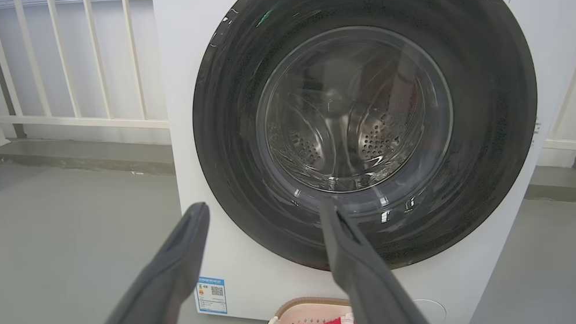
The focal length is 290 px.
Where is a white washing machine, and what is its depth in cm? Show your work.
Position in the image: (368, 69)
Opposite edges: (172, 146), (541, 146)
Span in the image = 541 - 172 = 369 px
Physical span ≈ 53.8 cm
Depth = focal length · physical span / span in the image = 290 · 53.8 / 369 = 42.3 cm
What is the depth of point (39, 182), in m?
1.21
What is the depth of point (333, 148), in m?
0.47
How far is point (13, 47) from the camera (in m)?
1.22
